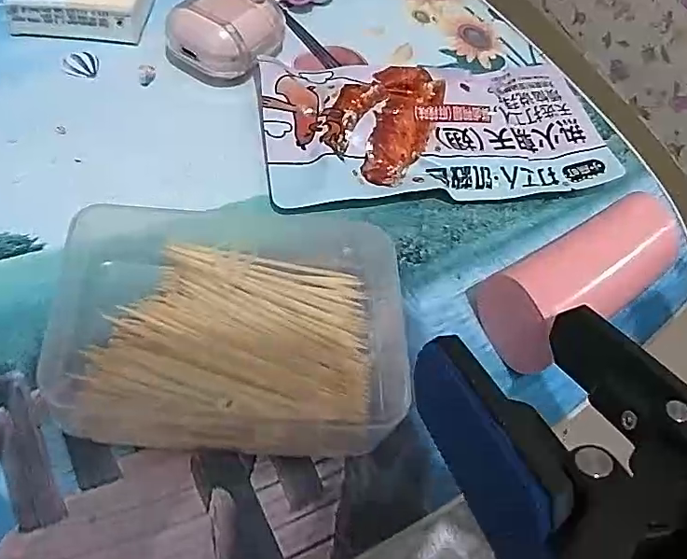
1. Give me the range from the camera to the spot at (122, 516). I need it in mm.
Roughly 138 millimeters.
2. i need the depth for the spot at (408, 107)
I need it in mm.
Estimated at 227 millimeters.
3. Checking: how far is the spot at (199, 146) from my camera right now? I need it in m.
Looks like 0.204 meters.
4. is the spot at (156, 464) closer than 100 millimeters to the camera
no
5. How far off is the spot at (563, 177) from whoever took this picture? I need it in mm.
231 millimeters or so.
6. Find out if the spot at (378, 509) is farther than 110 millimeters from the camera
yes
